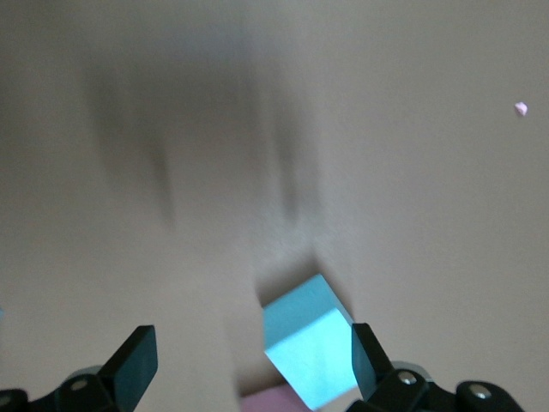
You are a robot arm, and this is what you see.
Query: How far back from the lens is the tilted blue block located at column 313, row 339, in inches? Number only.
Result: 9.0
